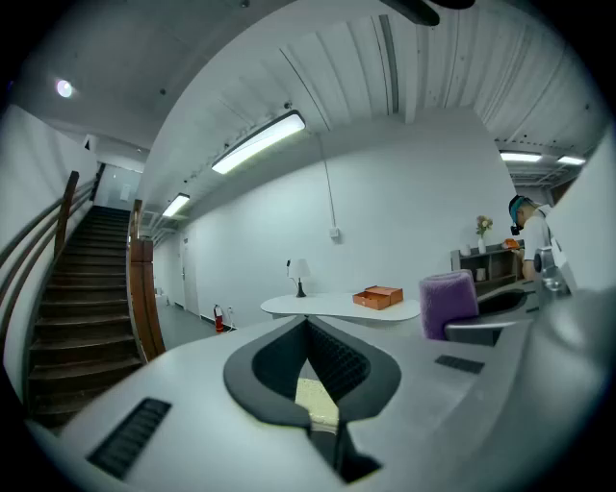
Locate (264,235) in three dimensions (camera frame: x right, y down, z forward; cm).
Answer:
(-53.4, -12.2, 179.1)

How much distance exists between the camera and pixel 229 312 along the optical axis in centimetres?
205.0

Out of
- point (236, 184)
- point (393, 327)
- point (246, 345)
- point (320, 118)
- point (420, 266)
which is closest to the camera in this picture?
point (246, 345)

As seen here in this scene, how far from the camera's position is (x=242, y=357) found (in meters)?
0.055

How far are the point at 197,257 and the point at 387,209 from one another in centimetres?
336.9

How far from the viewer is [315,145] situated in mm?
1556

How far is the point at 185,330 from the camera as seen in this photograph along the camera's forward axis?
6.324 ft

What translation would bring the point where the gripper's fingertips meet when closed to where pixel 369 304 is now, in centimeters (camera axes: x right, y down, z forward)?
(37.7, 30.9, 71.4)

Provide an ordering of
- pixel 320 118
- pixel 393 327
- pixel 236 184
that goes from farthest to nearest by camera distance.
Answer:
pixel 236 184
pixel 320 118
pixel 393 327

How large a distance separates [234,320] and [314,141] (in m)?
2.772

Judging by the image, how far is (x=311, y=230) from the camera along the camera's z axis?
1504mm

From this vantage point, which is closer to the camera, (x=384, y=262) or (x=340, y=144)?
(x=384, y=262)

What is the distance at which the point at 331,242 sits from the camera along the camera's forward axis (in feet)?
4.594

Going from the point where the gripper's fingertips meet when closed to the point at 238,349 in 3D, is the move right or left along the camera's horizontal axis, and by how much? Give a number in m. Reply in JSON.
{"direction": "left", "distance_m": 0.043}

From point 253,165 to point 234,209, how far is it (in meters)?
0.752

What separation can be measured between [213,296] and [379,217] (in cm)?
283.0

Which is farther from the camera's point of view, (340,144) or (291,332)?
(340,144)

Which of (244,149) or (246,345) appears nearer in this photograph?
(246,345)

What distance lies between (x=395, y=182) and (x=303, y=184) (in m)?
0.956

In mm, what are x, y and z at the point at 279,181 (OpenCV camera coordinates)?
(-344, -822, 1748)

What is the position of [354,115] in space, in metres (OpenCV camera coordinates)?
(0.542, -1.473, 1.280)

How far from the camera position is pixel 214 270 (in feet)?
7.545

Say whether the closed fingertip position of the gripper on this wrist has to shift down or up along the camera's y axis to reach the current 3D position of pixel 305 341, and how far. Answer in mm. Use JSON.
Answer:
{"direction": "down", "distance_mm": 22}

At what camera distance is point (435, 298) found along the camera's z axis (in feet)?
0.357

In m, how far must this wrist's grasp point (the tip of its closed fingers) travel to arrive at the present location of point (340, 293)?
1.299

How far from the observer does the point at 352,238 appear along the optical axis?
4.306ft

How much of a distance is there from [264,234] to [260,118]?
1361mm
